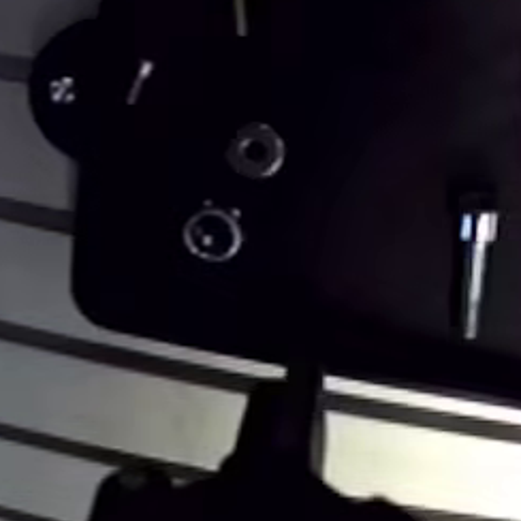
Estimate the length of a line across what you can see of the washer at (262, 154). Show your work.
Real size ≈ 1.8 cm
Edge pixels: (232, 139), (283, 164)
Apparent size = √((283 − 232)² + (164 − 139)²) = 57 px
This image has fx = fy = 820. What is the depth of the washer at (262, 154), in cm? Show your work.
Distance = focal length × real size / apparent size = 820 × 1.8 / 57 = 25.9 cm
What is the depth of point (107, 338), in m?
0.28
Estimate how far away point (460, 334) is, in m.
0.28
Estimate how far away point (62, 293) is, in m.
0.27
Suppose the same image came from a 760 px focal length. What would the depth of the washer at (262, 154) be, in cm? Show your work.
Distance = focal length × real size / apparent size = 760 × 1.8 / 57 = 24.0 cm
